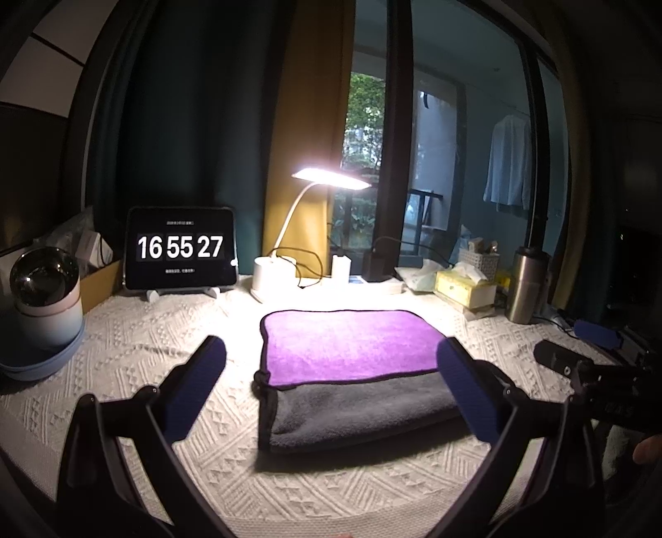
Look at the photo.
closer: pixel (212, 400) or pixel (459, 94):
Pixel (212, 400)
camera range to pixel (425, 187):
2.55 metres
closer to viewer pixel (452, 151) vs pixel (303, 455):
Pixel (303, 455)
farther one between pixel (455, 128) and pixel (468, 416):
Pixel (455, 128)
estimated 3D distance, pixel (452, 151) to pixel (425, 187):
0.55 metres
